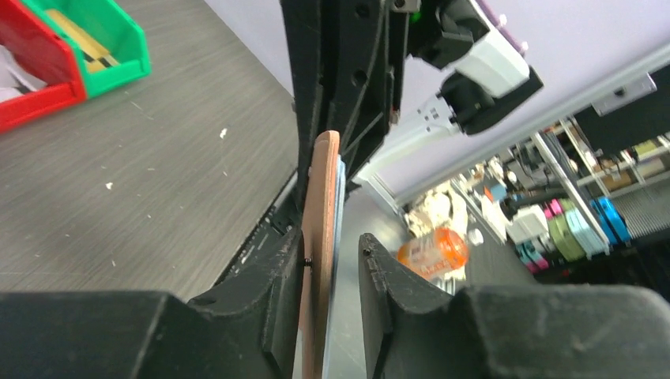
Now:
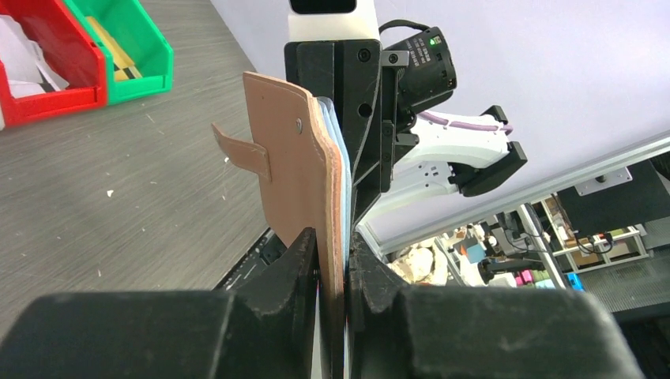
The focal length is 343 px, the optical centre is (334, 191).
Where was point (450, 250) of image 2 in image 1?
[470, 193]
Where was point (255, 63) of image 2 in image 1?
[237, 31]
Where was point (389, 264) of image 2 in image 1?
[406, 216]
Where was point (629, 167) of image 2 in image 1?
[651, 74]
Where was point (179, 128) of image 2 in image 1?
[168, 110]
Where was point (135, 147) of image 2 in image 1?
[126, 136]
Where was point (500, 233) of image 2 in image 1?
[516, 166]
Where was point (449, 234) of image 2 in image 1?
[466, 176]
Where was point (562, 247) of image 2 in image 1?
[591, 173]
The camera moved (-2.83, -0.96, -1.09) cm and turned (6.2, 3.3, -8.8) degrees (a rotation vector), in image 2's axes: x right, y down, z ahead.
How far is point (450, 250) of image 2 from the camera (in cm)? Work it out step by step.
Same point in image 1: (470, 193)
Lens distortion: small
With the camera's turn undone = (470, 193) rotated by (-6.2, -3.3, 8.8) degrees = (444, 249)
Disparity in x = 444 − 450 = -6 px, too small to triangulate
Estimated depth ≈ 154.8 cm
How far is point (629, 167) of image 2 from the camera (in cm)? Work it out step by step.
Same point in image 1: (651, 74)
Lens distortion: small
With the camera's turn undone = (651, 74) rotated by (-6.2, -3.3, 8.8) degrees = (620, 163)
Disparity in x = 620 − 629 = -9 px, too small to triangulate
Estimated depth ≈ 83.5 cm
